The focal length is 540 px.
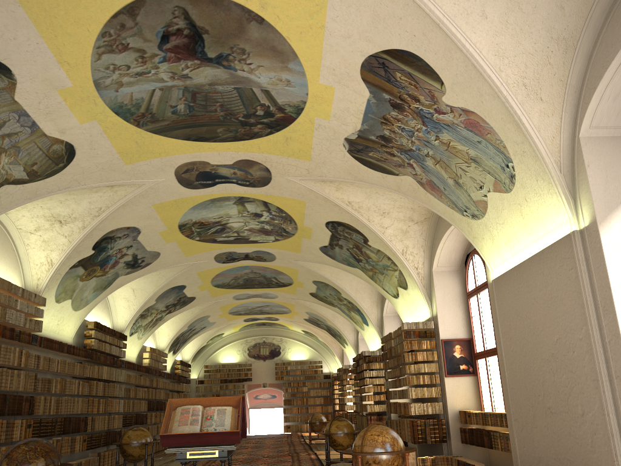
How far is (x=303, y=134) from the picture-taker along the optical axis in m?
11.4

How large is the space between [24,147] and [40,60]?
2.31 metres

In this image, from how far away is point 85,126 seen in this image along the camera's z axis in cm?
1041

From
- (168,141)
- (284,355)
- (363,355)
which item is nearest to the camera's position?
(168,141)

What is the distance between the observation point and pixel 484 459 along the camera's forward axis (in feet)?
45.1

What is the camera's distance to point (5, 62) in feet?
26.9

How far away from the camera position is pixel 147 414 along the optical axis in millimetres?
24752

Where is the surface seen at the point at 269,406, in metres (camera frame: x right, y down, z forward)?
(-3.12, 12.42, 40.98)

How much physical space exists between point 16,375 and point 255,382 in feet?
89.2

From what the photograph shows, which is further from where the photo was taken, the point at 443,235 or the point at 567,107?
the point at 443,235

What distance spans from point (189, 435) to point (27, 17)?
6.63m

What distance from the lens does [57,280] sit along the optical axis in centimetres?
1501

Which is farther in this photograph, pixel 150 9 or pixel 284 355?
pixel 284 355

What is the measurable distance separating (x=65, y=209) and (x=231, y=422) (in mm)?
7930

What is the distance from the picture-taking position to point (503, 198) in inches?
361

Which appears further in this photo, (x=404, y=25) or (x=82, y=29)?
(x=82, y=29)

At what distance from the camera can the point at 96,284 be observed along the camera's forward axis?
17272mm

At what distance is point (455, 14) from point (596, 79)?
6.81 ft

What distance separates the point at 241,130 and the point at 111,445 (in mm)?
15608

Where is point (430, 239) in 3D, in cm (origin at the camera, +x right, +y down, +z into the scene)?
(333, -11, 1497)

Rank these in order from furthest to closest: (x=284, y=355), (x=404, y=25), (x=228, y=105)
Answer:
(x=284, y=355) > (x=228, y=105) > (x=404, y=25)

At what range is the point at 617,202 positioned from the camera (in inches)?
289

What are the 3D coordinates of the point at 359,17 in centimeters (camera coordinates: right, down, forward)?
(71, -323, 768)
